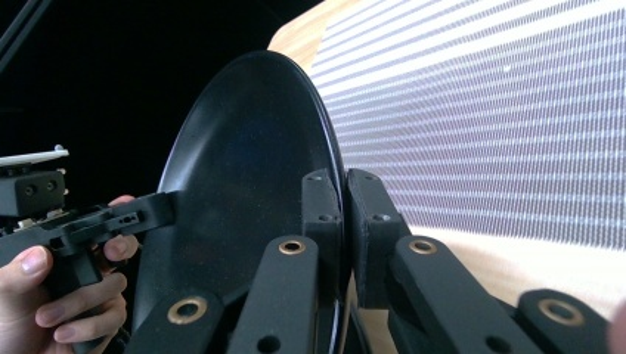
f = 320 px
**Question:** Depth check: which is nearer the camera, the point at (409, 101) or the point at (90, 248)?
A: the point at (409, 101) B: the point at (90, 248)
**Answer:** B

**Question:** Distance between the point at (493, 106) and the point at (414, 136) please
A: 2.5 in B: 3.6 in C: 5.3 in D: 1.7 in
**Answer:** A

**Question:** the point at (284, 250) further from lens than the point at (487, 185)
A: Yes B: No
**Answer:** B

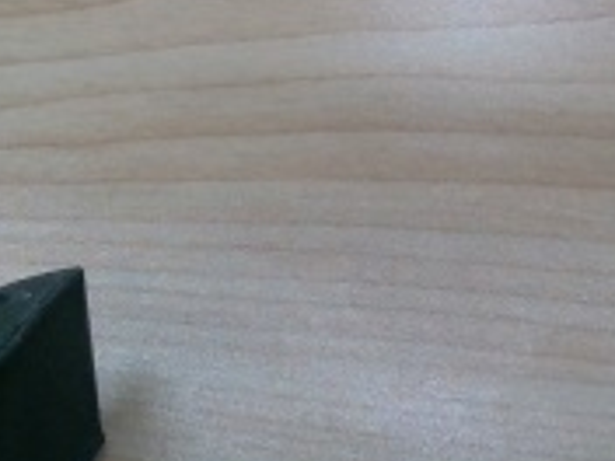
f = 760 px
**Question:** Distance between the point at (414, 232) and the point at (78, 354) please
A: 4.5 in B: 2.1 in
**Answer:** B

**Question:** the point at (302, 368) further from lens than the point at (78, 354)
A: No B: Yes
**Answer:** B

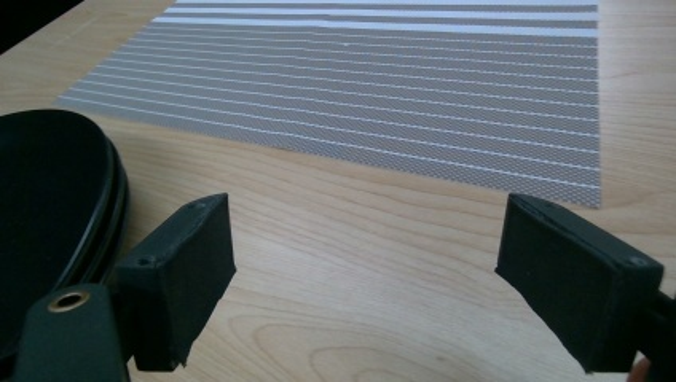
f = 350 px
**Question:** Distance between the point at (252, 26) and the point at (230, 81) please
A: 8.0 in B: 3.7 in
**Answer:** B

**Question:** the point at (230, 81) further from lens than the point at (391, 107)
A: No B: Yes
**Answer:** B

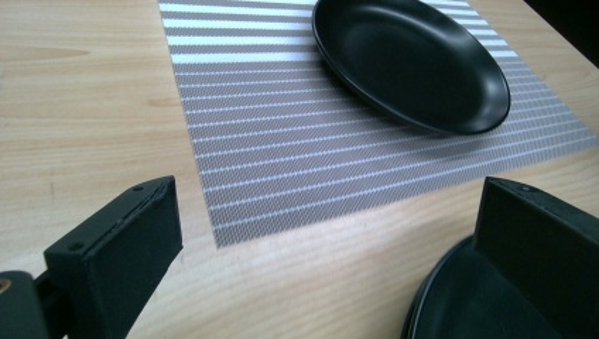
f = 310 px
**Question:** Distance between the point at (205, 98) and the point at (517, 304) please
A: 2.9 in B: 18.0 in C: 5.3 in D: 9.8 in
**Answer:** D

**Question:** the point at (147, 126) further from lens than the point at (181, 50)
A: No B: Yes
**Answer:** A

